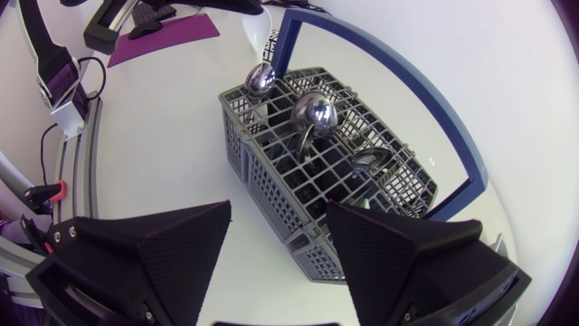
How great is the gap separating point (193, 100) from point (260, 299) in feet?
1.118

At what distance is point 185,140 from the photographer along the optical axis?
30.0 cm

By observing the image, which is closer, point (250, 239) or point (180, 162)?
point (250, 239)

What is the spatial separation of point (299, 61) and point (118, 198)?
0.485 m

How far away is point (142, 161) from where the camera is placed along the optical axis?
0.266 metres

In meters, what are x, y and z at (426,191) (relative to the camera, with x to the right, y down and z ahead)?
(0.151, 0.040, 0.172)

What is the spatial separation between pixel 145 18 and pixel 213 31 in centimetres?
35.6

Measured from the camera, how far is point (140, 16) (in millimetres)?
559

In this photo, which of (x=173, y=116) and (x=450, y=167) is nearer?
(x=173, y=116)

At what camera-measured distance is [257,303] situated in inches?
7.58

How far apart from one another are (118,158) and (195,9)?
0.711m

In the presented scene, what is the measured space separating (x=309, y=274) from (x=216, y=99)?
0.323m

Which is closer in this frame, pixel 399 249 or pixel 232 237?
pixel 399 249

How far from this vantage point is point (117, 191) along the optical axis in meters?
0.231

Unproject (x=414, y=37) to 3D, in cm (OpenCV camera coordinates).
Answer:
(45.1, -38.8, 50.6)

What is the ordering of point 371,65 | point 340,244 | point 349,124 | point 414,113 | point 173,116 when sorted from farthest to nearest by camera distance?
1. point 371,65
2. point 414,113
3. point 173,116
4. point 349,124
5. point 340,244

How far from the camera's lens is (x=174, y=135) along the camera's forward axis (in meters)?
0.302

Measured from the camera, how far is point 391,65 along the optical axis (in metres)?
0.108

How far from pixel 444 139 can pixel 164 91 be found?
68.7 cm

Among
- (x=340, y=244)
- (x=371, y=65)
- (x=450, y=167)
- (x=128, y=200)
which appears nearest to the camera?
(x=340, y=244)

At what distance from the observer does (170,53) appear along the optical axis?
1.420ft

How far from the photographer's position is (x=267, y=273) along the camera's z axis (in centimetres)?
21.6

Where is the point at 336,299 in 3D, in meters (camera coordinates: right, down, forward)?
(0.069, 0.185, 0.205)
